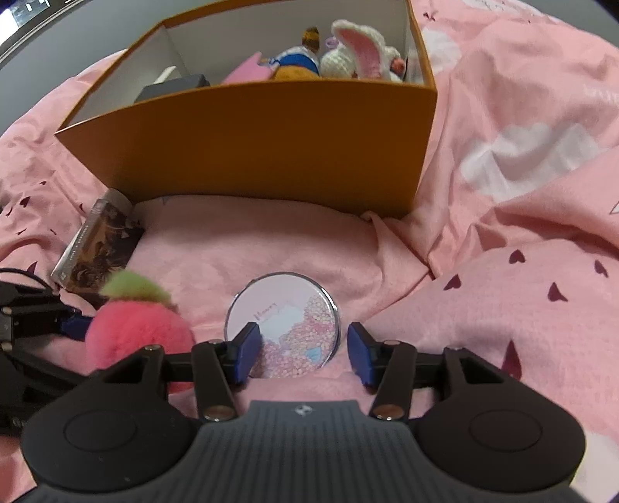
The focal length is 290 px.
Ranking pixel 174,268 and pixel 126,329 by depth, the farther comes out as pixel 174,268.
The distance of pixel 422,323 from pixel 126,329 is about 0.159 m.
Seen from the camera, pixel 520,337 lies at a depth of 0.078 m.
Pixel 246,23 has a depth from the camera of 0.244 m.
